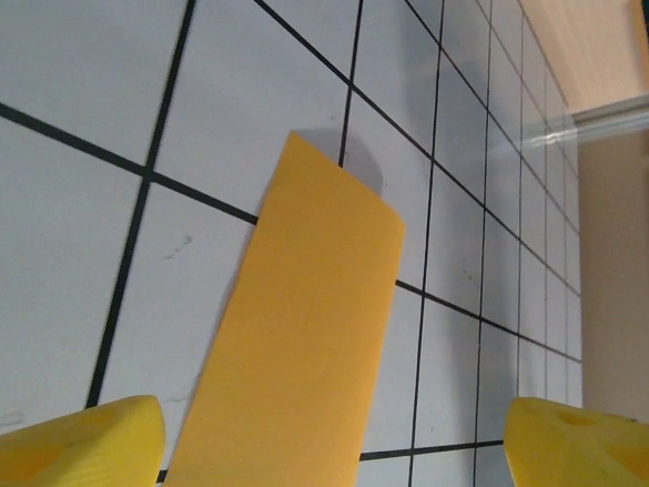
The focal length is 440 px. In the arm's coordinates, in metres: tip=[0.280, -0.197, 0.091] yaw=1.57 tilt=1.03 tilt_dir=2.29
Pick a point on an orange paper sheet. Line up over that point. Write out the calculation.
Orange paper sheet: pixel (267, 450)
Going straight down, the gripper lands at: (138, 383)
Gap right in the image: about 0.058 m
Gap up in the image: about -0.033 m
Image right, in the arm's axes = (cos(yaw), sin(yaw)) = (cos(1.57), sin(1.57)) = (0.001, 1.000)
Image up, in the arm's axes = (-sin(yaw), cos(yaw)) = (-1.000, 0.001)
Move = gap right * image right + gap up * image up = 0.058 * (0.001, 1.000) + (-0.033) * (-1.000, 0.001) = (0.033, 0.058) m
Goal = tip + move = (0.280, -0.197) + (0.033, 0.058) = (0.313, -0.139) m
Length of the move = sqrt(0.033^2 + 0.058^2) = 0.067 m
Lined up already (within 0.02 m)? 0.067 >= 0.02, so no
